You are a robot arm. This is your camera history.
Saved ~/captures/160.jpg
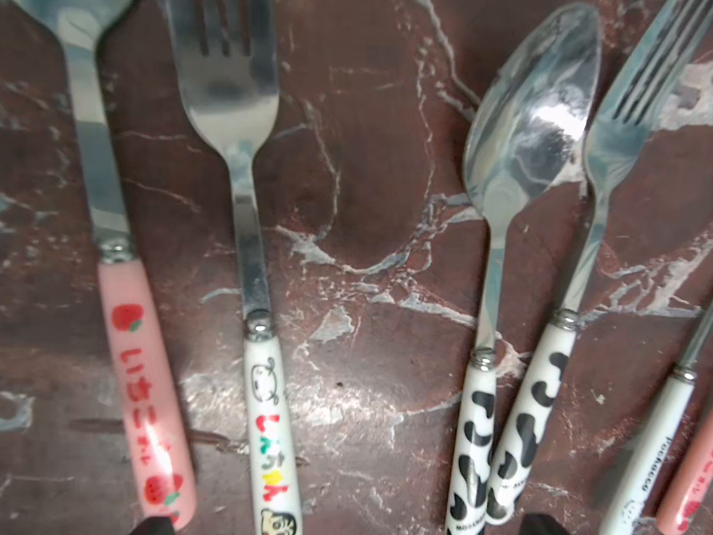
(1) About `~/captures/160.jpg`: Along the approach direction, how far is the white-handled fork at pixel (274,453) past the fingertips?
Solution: around 3.1 cm
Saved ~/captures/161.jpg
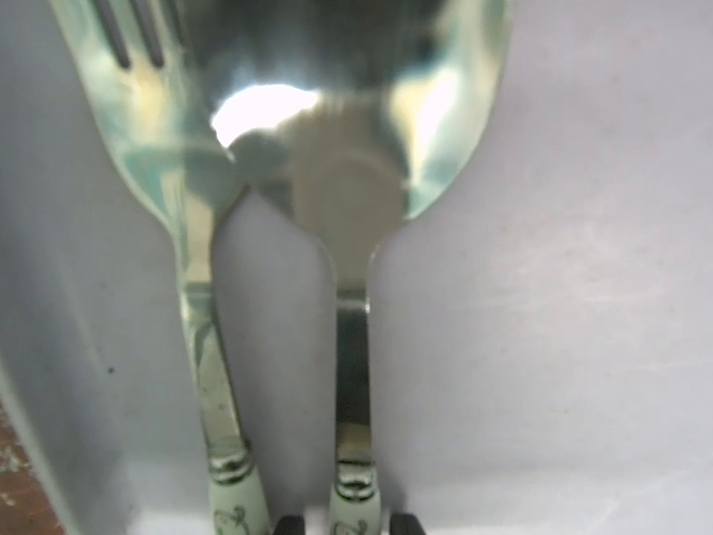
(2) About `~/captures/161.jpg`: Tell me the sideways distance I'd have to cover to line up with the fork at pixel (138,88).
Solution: left 2.9 cm
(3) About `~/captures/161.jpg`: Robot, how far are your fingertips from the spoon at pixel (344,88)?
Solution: around 8.6 cm
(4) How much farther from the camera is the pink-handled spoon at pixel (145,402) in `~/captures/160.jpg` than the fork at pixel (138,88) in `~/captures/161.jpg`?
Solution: 5.3 cm
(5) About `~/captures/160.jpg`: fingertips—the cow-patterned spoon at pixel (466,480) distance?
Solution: around 7.5 cm
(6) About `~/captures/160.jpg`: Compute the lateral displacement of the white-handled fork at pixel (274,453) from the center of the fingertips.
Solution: left 2.2 cm
